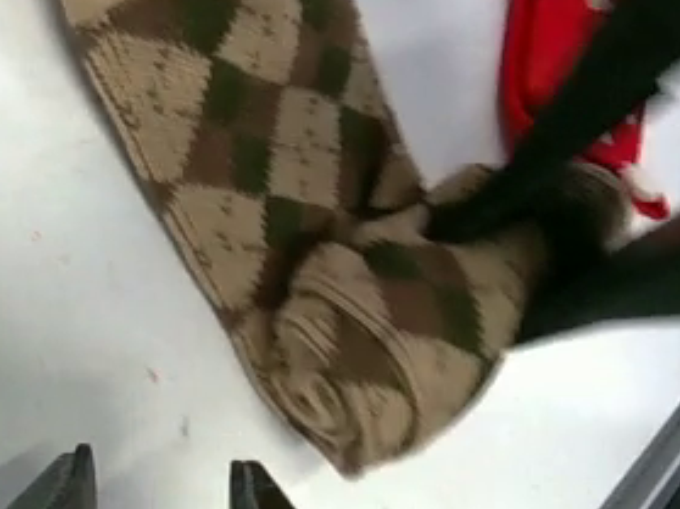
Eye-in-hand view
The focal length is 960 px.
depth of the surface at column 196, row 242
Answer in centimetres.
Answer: I'd say 19.0 cm.
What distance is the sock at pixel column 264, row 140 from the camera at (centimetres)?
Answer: I'd say 20.2 cm.
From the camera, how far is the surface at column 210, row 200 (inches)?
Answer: About 7.5 in from the camera.
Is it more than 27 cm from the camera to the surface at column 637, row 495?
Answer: yes
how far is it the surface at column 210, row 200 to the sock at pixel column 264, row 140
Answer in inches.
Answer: Somewhere around 0.8 in.
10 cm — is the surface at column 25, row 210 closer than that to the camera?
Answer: no
